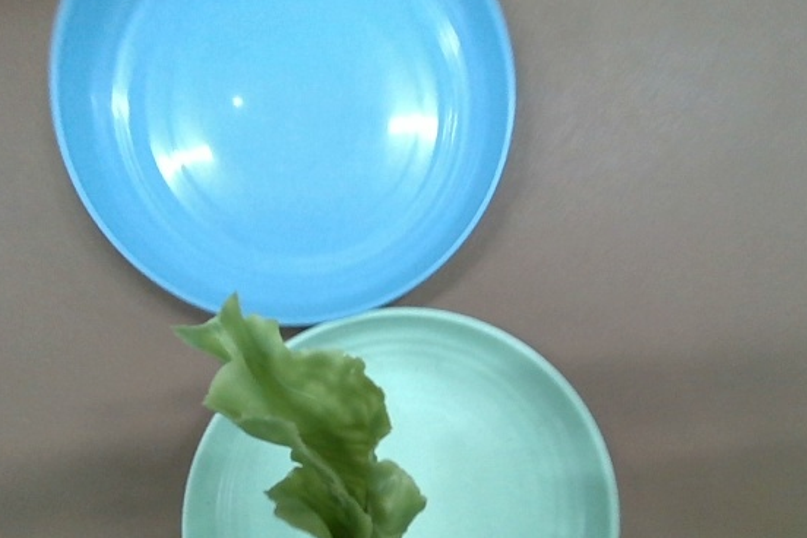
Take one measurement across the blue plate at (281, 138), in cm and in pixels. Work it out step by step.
Real size ~ 20.9 cm
Edge pixels: (60, 151), (508, 151)
Size in pixels = 508 - 60 = 448 px
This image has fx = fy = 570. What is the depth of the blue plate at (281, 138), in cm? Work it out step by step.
Depth = focal length * real size / size in pixels = 570 * 20.9 / 448 = 26.6 cm
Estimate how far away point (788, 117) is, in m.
0.285
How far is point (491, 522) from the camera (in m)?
0.282
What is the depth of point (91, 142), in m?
0.269
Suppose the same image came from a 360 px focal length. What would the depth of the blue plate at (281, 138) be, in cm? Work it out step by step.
Depth = focal length * real size / size in pixels = 360 * 20.9 / 448 = 16.8 cm
